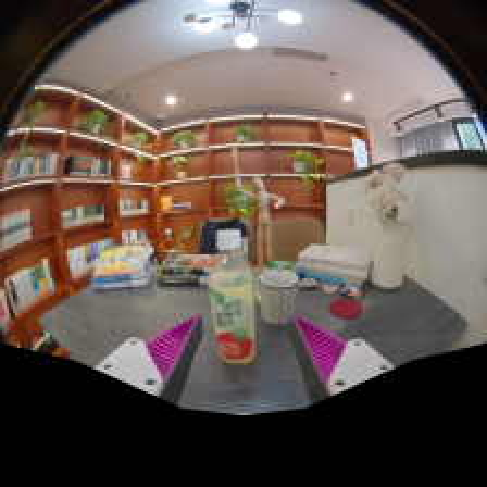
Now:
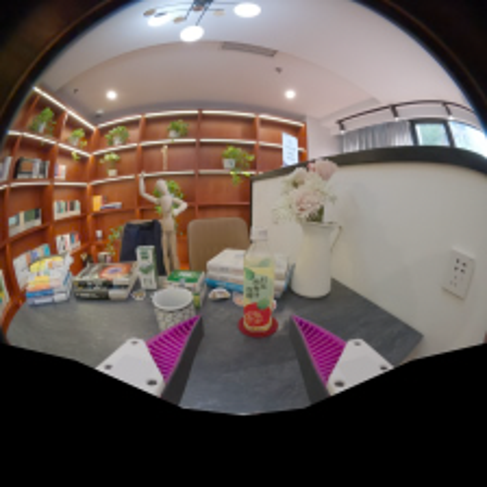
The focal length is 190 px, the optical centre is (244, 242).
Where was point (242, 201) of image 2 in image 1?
[313, 203]
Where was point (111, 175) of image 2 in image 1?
[181, 176]
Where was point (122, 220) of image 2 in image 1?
[194, 220]
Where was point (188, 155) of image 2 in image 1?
[258, 158]
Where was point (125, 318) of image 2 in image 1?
hidden
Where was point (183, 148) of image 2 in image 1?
[253, 152]
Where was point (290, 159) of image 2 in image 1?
[361, 162]
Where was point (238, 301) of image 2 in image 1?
[326, 289]
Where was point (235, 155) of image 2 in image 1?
[305, 158]
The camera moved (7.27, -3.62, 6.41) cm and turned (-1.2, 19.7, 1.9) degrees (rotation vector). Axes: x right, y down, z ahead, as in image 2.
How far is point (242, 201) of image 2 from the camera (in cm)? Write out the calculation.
Same point in image 1: (313, 203)
Lens distortion: small
Corrected for the turn = (313, 203) rotated by (1.2, -19.7, -1.9) degrees = (244, 200)
Shift in x = 244 - 242 = 2 px, too small to triangulate
Depth by eye: about 259.2 cm
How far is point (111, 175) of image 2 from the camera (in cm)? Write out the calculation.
Same point in image 1: (181, 176)
Lens distortion: too large to triangulate
Depth by eye: about 200.4 cm
